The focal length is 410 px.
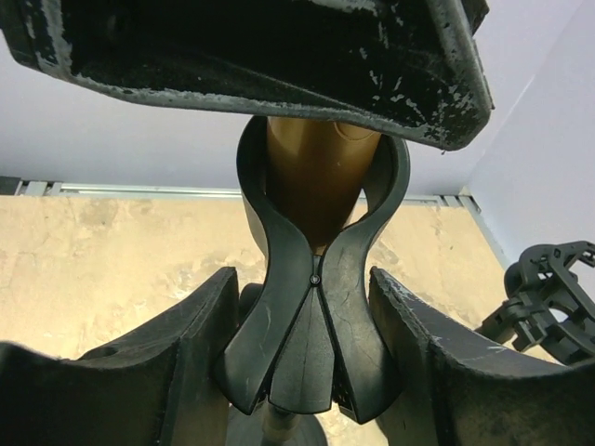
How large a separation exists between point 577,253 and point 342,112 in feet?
1.035

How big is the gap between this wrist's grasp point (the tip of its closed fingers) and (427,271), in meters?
0.438

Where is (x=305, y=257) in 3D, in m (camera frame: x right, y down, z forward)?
(0.002, 0.010, 0.114)

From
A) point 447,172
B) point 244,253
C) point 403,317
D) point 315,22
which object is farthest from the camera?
point 447,172

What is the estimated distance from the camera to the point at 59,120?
0.526 meters

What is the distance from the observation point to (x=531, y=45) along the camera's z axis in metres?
0.533

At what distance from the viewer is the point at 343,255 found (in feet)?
0.372

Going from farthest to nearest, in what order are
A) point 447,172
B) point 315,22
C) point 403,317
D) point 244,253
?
point 447,172, point 244,253, point 403,317, point 315,22

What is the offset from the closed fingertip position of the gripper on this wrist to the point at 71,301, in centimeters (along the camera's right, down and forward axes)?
(-24.2, 5.5, 28.3)

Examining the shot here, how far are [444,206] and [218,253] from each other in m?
0.394

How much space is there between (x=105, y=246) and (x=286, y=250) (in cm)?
43.5

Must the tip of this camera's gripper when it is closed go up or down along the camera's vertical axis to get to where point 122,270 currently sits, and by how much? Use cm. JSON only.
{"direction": "down", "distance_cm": 2.7}

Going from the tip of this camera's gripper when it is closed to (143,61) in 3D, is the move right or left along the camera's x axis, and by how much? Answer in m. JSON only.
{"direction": "left", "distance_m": 0.031}

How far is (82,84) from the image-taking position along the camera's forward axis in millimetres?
70

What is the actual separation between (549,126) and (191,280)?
518mm

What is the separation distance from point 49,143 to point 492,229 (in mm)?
666

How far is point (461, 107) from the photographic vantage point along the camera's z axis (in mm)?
79

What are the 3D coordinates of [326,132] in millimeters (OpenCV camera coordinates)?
(8, -23, 103)

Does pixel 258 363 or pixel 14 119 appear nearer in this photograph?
pixel 258 363

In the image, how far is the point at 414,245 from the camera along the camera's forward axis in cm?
57.8

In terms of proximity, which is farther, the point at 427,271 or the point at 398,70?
the point at 427,271

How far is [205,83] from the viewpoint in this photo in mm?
76

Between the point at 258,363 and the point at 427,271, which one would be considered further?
the point at 427,271

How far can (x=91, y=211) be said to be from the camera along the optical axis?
51.8 cm

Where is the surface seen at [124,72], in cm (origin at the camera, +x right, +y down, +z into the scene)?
(-3.0, -2.7, 7.2)

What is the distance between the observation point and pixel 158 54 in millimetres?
74
